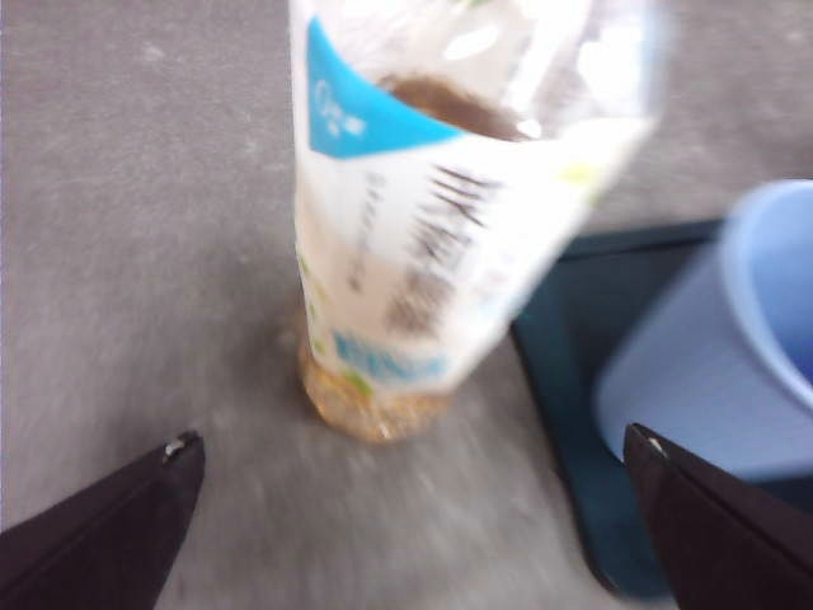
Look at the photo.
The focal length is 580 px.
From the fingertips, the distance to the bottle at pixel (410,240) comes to 5 centimeters.
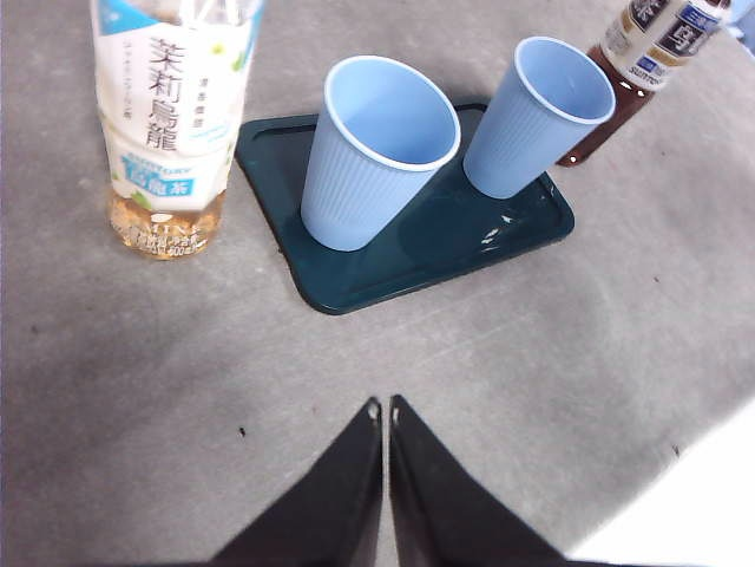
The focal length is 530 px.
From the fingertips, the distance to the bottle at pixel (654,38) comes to 41 centimeters.
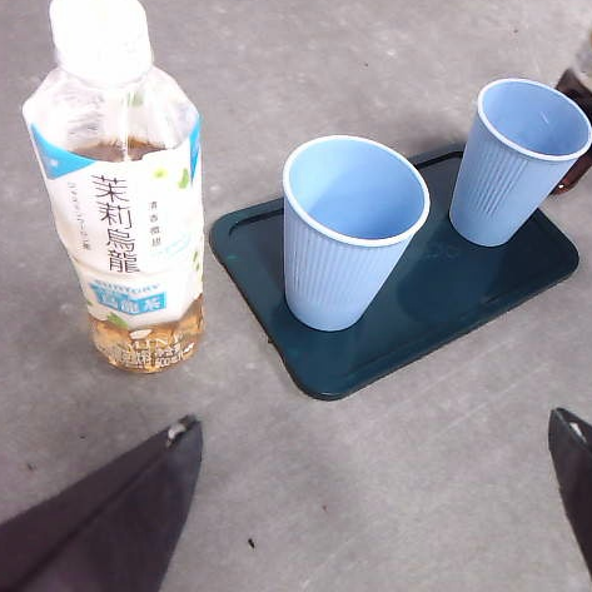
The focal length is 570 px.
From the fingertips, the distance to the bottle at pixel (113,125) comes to 17 centimeters.
